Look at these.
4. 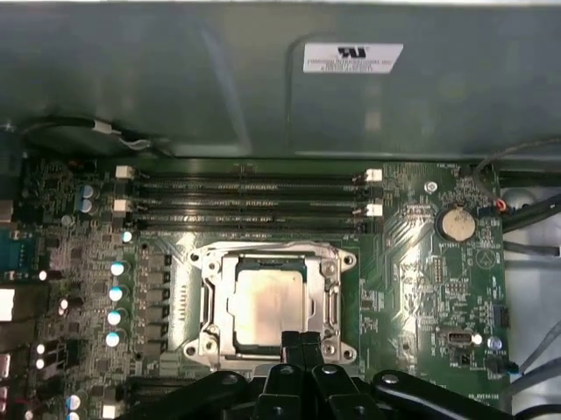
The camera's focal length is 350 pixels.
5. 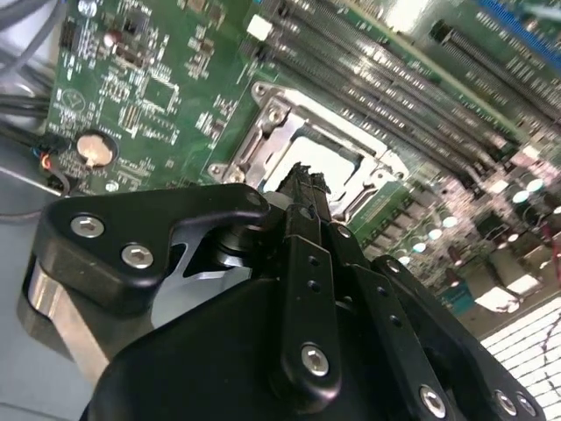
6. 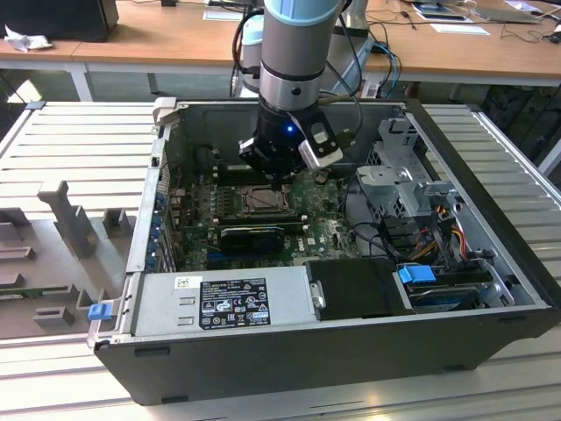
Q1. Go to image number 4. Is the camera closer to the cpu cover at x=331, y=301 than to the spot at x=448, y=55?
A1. Nope.

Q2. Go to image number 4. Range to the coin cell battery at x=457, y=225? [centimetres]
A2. 20.9 centimeters.

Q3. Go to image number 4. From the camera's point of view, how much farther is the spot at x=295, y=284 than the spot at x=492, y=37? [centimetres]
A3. 10.4 centimeters.

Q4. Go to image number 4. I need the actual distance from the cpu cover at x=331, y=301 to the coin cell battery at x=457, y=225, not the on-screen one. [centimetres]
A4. 8.9 centimeters.

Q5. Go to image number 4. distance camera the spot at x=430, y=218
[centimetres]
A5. 21.6 centimeters.

